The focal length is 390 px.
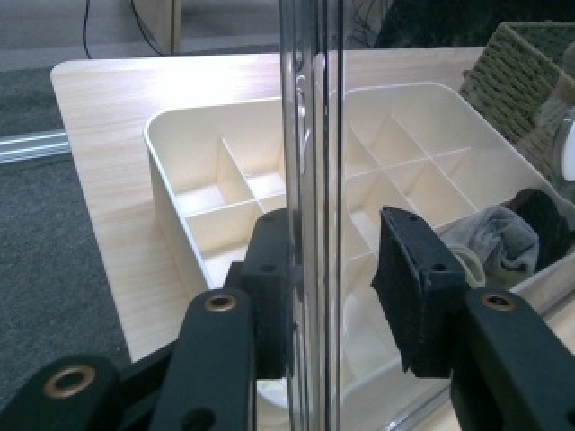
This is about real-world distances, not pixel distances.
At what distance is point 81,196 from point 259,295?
1.088m

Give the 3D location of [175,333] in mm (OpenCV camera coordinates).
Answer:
(-70, 74, 246)

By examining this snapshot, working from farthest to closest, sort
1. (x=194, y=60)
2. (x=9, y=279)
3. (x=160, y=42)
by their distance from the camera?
(x=160, y=42), (x=9, y=279), (x=194, y=60)

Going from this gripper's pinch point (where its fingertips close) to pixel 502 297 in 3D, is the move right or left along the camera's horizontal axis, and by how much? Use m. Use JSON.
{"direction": "right", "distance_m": 0.026}

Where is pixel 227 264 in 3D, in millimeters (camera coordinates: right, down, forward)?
(-43, 35, 281)

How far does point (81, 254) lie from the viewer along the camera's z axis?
93.6cm

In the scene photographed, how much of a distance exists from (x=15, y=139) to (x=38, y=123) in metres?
0.102

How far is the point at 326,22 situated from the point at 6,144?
1.238 m

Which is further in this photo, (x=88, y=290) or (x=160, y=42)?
(x=160, y=42)

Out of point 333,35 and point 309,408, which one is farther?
point 309,408

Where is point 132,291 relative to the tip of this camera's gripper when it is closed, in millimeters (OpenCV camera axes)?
(-114, 42, 142)

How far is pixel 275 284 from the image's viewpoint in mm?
75

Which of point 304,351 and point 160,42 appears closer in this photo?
point 304,351

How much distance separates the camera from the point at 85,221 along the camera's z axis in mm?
988

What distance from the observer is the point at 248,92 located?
1.362 ft

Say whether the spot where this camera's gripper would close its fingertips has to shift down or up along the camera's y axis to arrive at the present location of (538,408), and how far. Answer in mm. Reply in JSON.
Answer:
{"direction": "down", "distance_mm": 16}

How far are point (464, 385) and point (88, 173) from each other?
305 millimetres

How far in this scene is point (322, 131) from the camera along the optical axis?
7.2cm

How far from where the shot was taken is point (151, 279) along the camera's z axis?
0.264m

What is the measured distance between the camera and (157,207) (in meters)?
0.279

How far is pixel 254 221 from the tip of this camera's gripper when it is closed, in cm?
16.6

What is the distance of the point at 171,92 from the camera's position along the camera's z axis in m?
0.383

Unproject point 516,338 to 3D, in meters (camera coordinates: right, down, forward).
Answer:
(0.036, 0.019, 0.059)

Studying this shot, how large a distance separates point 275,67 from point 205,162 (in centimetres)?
20.9

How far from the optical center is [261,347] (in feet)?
0.248

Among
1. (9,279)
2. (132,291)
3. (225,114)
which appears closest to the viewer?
(132,291)

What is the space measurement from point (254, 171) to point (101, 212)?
122 millimetres
